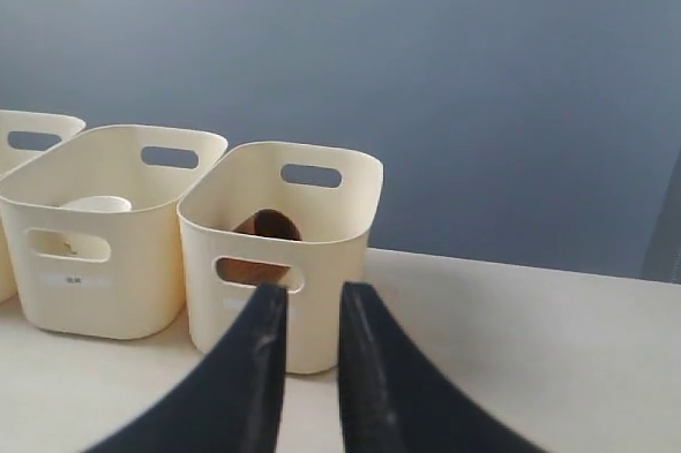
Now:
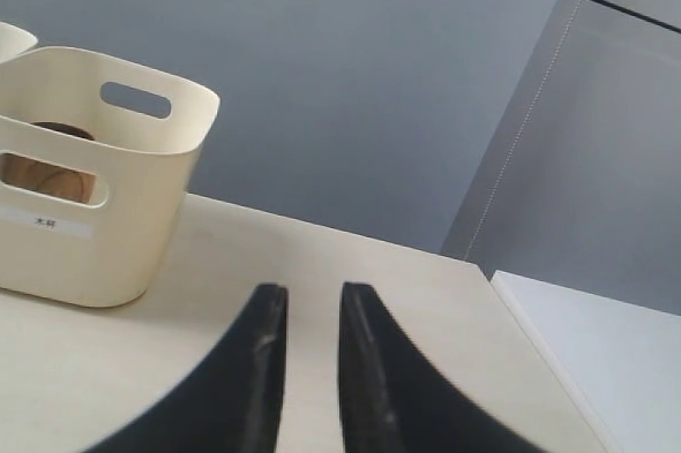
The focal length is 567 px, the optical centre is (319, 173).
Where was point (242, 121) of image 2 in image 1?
[408, 162]
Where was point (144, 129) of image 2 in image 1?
[322, 199]
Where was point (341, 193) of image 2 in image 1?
[519, 215]
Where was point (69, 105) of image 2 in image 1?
[260, 190]
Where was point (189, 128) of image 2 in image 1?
[360, 194]
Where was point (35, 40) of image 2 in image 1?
[225, 142]
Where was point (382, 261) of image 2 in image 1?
[573, 294]
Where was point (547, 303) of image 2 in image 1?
out of view
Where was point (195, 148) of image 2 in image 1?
[368, 227]
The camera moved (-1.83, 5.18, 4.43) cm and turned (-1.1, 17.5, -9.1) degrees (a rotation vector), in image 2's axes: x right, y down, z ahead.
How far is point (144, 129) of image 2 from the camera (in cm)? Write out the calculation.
In image 1: (322, 199)
Lens distortion: small
Corrected for the turn = (322, 199) rotated by (1.1, -17.5, 9.1) degrees = (141, 175)
Disparity in y = 175 - 129 = 46 px
Pixels from centre = 175 - 173 = 2 px
Depth = (focal length * move down - pixels from centre * move ahead) / disparity = (567 * 5.18 - 2 * 4.43) / 46 = (2937.06 - 8.86) / 46 = 2928.2 / 46 = 63.7 cm
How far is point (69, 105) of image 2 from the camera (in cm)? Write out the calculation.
In image 1: (260, 190)
Lens distortion: small
Corrected for the turn = (260, 190) rotated by (1.1, -17.5, 9.1) degrees = (73, 155)
Disparity in y = 155 - 105 = 50 px
Pixels from centre = 155 - 173 = -18 px
Depth = (focal length * move down - pixels from centre * move ahead) / disparity = (567 * 5.18 - (-18) * 4.43) / 50 = (2937.06 - (-79.74)) / 50 = 3016.8 / 50 = 60.3 cm
